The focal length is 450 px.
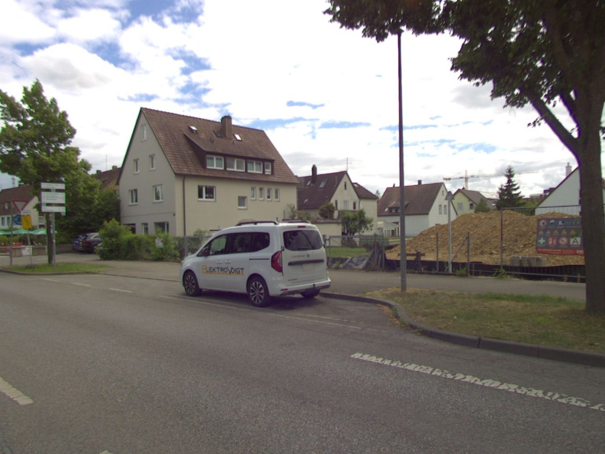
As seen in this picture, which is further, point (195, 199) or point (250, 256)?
point (195, 199)

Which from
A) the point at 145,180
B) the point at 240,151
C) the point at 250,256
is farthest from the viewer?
the point at 240,151

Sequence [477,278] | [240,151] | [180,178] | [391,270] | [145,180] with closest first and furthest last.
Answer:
[477,278] → [391,270] → [180,178] → [145,180] → [240,151]

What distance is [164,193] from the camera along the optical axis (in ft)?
122

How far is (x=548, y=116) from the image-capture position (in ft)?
23.3

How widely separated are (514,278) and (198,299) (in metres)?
8.62

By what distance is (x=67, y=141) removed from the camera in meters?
24.0

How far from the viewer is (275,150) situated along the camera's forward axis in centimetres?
4855

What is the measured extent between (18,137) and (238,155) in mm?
20944

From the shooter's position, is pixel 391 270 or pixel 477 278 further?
pixel 391 270

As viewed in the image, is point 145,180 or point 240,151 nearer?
point 145,180

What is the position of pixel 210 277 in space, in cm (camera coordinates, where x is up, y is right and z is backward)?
(-120, -225, -1086)

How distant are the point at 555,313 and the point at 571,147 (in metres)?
2.54

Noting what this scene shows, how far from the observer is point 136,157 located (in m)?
40.6

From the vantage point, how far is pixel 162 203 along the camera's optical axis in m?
37.6

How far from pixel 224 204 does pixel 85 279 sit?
22.4m

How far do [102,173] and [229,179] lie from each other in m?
42.3

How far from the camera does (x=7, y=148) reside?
21.9 metres

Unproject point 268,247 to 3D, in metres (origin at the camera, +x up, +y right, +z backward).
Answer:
(-0.43, -0.73, -9.55)

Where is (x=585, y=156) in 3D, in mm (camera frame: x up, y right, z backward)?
(1008, 4191, -6687)

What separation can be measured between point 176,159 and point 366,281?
2822 cm

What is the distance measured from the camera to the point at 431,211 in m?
67.0

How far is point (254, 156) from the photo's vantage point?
43191mm
